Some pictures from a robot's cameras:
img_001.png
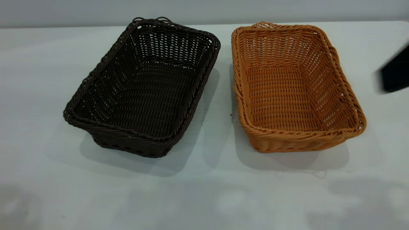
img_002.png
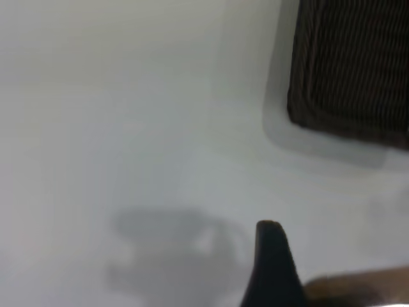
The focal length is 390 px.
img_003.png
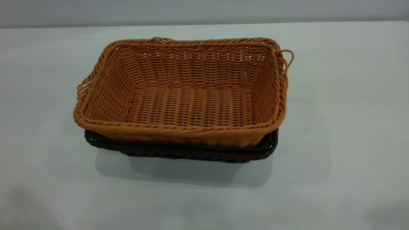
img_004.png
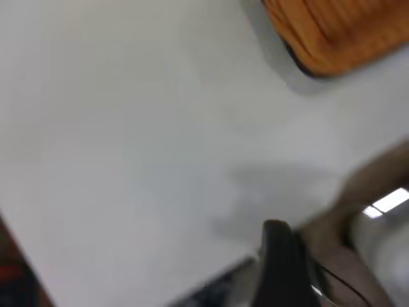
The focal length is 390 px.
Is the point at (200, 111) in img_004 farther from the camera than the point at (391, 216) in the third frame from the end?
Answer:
yes
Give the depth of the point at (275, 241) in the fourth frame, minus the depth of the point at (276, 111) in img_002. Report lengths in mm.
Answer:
-354 mm
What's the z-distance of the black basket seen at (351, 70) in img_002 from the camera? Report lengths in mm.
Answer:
462 mm
